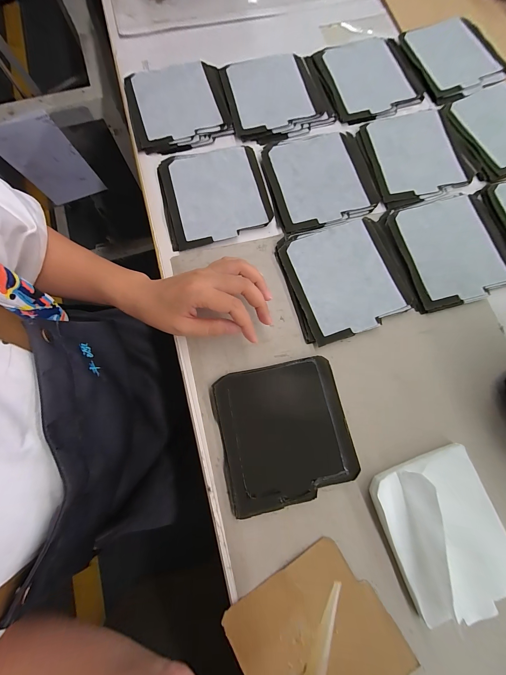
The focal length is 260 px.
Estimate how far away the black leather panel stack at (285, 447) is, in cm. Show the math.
Endpoints: (263, 367), (301, 503)
Real size ≈ 15.1 cm
Apparent size = √((301 - 263)² + (503 - 367)²) = 141 px
Depth = focal length · real size / apparent size = 260 · 15.1 / 141 = 27.8 cm
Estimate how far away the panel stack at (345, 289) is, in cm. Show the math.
Endpoints: (324, 228), (369, 330)
Real size ≈ 13.6 cm
Apparent size = √((369 - 324)² + (330 - 228)²) = 111 px
Depth = focal length · real size / apparent size = 260 · 13.6 / 111 = 31.9 cm
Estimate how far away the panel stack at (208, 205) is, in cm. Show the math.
Endpoints: (164, 212), (266, 188)
Real size ≈ 13.9 cm
Apparent size = √((266 - 164)² + (212 - 188)²) = 105 px
Depth = focal length · real size / apparent size = 260 · 13.9 / 105 = 34.4 cm
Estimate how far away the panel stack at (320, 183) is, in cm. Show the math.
Endpoints: (271, 194), (366, 165)
Real size ≈ 13.6 cm
Apparent size = √((366 - 271)² + (194 - 165)²) = 99 px
Depth = focal length · real size / apparent size = 260 · 13.6 / 99 = 35.7 cm
